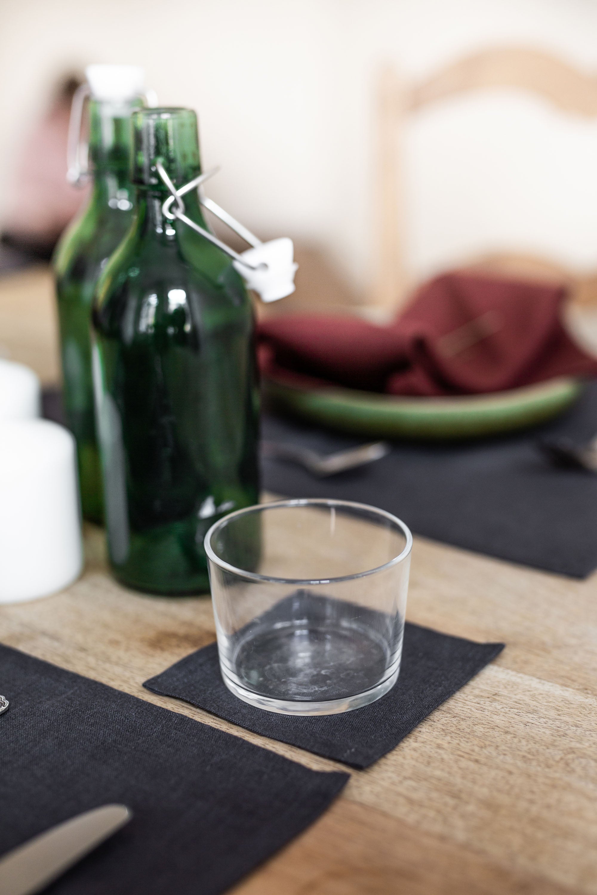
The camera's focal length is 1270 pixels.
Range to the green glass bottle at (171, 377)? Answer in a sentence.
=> That's 59.3 centimetres.
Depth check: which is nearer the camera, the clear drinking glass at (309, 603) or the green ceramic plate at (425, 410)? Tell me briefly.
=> Should be the clear drinking glass.
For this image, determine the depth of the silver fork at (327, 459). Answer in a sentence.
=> I'd estimate 79.2 centimetres.
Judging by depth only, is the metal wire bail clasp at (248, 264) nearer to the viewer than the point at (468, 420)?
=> yes
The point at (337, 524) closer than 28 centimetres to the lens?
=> no
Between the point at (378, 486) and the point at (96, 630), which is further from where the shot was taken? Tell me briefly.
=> Probably the point at (378, 486).
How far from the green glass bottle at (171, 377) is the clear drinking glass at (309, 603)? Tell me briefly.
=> About 12.3 centimetres, straight-line.
